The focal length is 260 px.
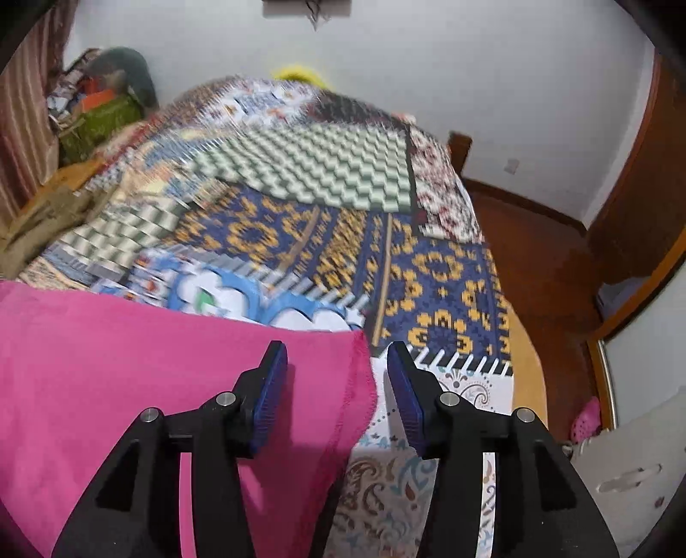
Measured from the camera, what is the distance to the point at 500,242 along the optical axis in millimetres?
1133

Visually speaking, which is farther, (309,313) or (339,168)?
(339,168)

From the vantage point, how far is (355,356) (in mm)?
143

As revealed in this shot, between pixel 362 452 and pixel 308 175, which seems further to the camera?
pixel 308 175

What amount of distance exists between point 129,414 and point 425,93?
145.3 cm

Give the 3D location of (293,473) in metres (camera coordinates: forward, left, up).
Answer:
(0.101, 0.020, -0.089)

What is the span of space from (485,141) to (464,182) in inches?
11.47

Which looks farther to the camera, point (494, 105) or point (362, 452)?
point (494, 105)

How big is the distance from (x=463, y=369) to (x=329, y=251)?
132mm

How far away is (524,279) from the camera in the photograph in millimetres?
1003

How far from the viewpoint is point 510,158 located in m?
1.159

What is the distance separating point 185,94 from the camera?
454mm

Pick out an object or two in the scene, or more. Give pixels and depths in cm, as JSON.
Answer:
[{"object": "pink pants", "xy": [129, 365], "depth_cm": 11.5}, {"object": "wooden floor", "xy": [536, 266], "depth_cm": 105.8}, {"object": "bed cover", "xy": [343, 240], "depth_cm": 22.6}]

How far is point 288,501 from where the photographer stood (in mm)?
92

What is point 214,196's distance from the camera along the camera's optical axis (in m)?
0.237

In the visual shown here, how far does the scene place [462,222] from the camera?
9.60 inches

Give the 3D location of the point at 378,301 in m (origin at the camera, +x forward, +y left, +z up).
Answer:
(0.174, -0.028, -0.011)

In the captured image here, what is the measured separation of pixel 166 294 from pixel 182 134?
38.0cm
